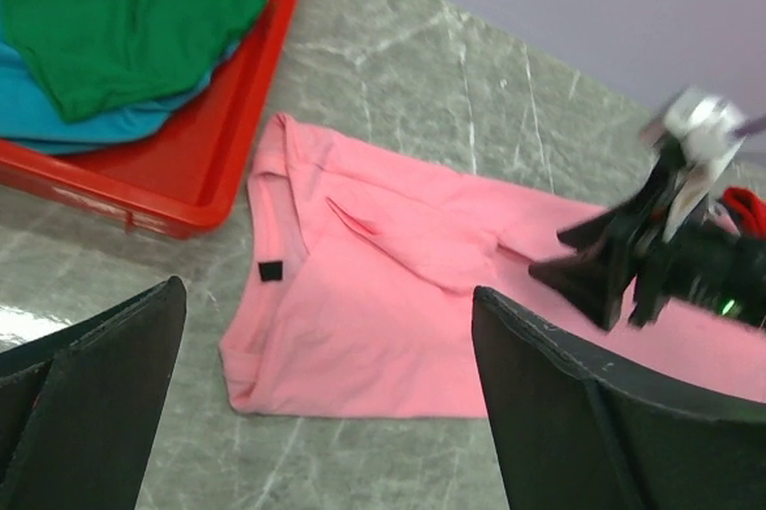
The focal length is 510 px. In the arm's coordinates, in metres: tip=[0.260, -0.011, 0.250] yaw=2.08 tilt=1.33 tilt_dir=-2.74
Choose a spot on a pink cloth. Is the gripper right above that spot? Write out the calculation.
Pink cloth: at (384, 238)
Where the gripper would land: (193, 390)
Gap right in the image ≈ 0.144 m
Gap up in the image ≈ 0.139 m
Image right, in the arm's axes = (cos(yaw), sin(yaw)) = (cos(2.08), sin(2.08)) = (-0.487, 0.873)
Image up, in the arm's axes = (-sin(yaw), cos(yaw)) = (-0.873, -0.487)
Move = gap right × image right + gap up × image up = 0.144 × (-0.487, 0.873) + 0.139 × (-0.873, -0.487) = (-0.191, 0.058) m
Goal = tip + move = (0.260, -0.011) + (-0.191, 0.058) = (0.069, 0.047) m
Length of the move = √((-0.191)² + 0.058²) = 0.200 m
Lined up (within 0.02 m)? 0.200 ≥ 0.02, so no
